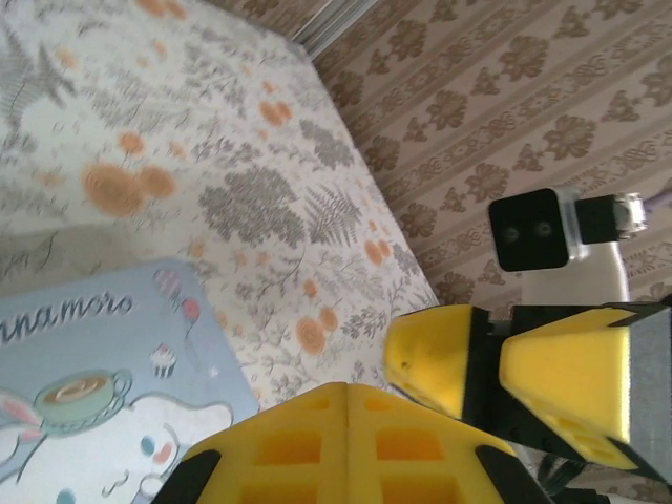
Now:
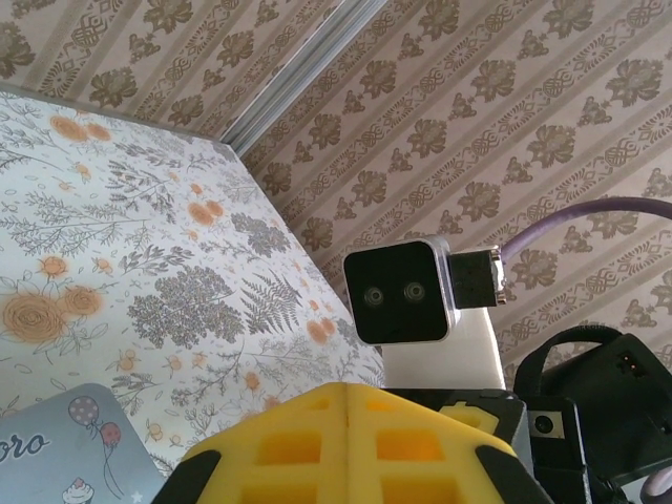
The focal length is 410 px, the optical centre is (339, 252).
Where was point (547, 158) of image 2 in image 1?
[664, 94]
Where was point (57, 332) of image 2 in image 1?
[134, 208]
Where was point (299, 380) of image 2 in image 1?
[353, 296]
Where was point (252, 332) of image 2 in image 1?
[313, 241]
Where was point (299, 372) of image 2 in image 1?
[354, 288]
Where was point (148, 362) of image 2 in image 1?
[216, 253]
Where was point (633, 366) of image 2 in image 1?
moved
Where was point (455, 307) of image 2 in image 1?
moved
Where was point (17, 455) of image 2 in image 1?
[110, 311]
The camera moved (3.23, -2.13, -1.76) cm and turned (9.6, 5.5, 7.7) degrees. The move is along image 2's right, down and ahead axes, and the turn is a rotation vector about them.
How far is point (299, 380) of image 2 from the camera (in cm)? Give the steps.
Same point in image 1: (353, 296)
Lens distortion: small
With the camera's turn undone = (353, 296) rotated by (-9.6, -5.5, -7.7) degrees = (324, 368)
Parallax in x = 324 - 299 = 25 px
Pixels from centre = 324 - 339 = -15 px
Depth = (focal length * move right - pixels from centre * move ahead) / parallax = (410 * 3.23 - (-15) * (-1.76)) / 25 = (1324.3 - 26.4) / 25 = 1297.9 / 25 = 51.9 cm
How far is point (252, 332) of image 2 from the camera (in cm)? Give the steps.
Same point in image 1: (313, 241)
Lens distortion: small
With the camera's turn undone = (313, 241) rotated by (-9.6, -5.5, -7.7) degrees = (276, 317)
Parallax in x = 276 - 252 = 24 px
Pixels from centre = 276 - 339 = -63 px
Depth = (focal length * move right - pixels from centre * move ahead) / parallax = (410 * 3.23 - (-63) * (-1.76)) / 24 = (1324.3 - 110.88) / 24 = 1213.42 / 24 = 50.6 cm
